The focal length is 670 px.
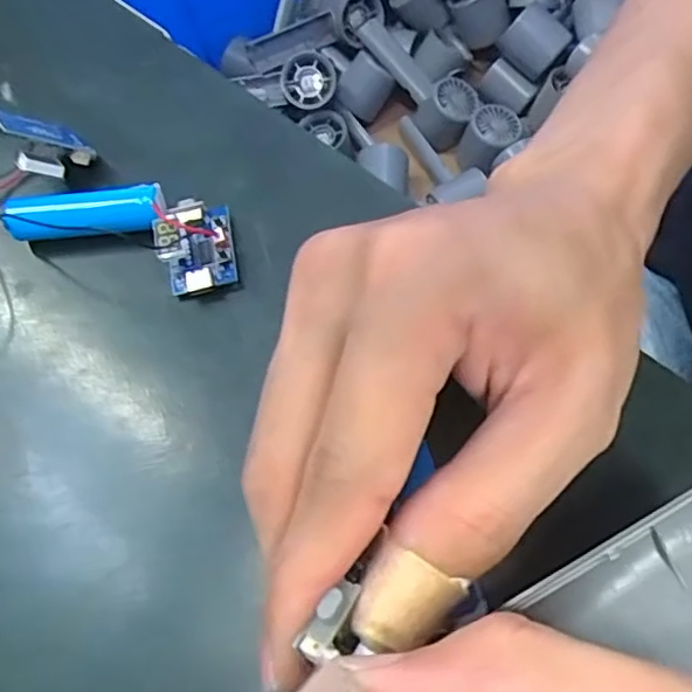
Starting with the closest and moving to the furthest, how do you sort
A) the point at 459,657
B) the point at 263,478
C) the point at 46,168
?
1. the point at 459,657
2. the point at 263,478
3. the point at 46,168

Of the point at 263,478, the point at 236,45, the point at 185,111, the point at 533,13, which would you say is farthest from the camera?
the point at 236,45

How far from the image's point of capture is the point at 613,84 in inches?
8.23

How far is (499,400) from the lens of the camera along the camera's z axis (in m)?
0.139

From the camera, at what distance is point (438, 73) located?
2.405 ft

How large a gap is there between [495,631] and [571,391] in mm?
50

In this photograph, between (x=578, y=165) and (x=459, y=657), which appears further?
(x=578, y=165)

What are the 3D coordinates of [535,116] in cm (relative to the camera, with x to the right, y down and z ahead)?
(20.0, -24.2, 70.4)

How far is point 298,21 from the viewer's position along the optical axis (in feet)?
2.310

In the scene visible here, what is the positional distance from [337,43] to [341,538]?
0.704 metres

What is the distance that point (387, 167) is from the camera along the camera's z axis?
70.4 cm

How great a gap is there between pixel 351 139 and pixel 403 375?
63.2 centimetres

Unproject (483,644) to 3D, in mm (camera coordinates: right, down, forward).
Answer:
(22, 47, 105)

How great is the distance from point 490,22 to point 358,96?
16.2 cm

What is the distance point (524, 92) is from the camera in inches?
27.50

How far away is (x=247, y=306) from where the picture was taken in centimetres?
22.1

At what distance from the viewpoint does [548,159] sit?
0.623 ft

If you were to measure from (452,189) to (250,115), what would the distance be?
1.492 ft

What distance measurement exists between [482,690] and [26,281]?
19.6 cm

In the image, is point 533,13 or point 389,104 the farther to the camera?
point 389,104

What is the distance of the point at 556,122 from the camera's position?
208mm

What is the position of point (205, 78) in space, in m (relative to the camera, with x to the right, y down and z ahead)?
(-0.053, -0.100, 0.249)

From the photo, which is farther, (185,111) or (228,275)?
(185,111)
